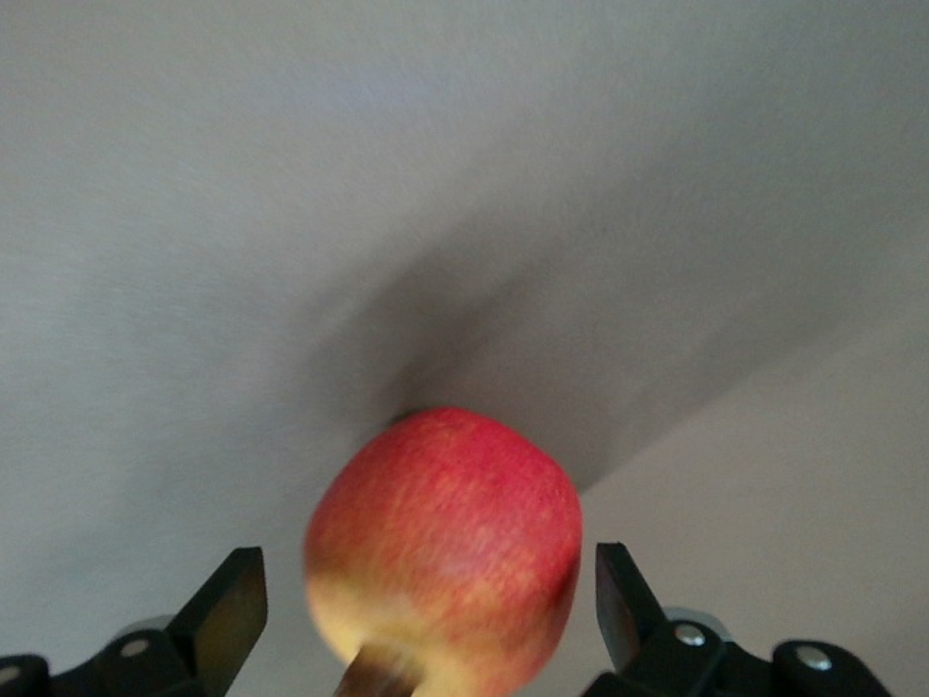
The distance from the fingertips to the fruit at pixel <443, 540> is 3.9 cm.
